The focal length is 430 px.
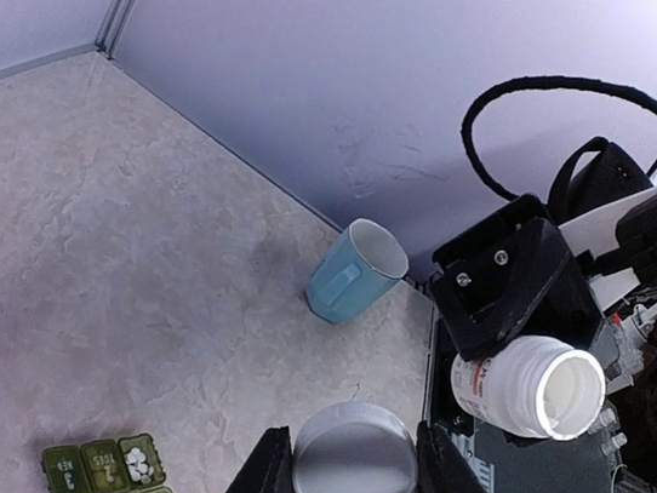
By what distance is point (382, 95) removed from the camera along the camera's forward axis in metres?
0.62

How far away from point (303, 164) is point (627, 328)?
1166mm

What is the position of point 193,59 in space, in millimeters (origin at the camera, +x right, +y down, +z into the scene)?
(-233, -315, 658)

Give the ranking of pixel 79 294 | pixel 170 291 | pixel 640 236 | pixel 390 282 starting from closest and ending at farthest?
pixel 640 236 < pixel 79 294 < pixel 170 291 < pixel 390 282

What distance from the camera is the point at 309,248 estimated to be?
589 millimetres

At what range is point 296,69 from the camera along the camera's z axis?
62.9 centimetres

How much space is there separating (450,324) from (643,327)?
134.9 cm

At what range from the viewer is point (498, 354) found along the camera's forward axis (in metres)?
0.12

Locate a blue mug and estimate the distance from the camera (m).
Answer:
(353, 273), 0.444 m

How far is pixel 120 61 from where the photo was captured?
68.7cm

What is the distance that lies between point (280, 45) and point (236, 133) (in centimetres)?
17.5

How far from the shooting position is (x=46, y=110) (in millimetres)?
449

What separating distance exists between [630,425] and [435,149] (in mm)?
3246

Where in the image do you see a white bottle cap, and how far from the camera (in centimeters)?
[355,466], 8.4 centimeters

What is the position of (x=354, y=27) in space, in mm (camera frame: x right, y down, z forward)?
(36, -322, 573)

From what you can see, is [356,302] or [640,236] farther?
[356,302]

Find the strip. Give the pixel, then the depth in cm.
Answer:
(100, 470), 24.1 cm

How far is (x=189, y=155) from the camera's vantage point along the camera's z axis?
0.57 m

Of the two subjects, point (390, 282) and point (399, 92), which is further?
point (399, 92)

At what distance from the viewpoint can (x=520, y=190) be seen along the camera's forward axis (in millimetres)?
637
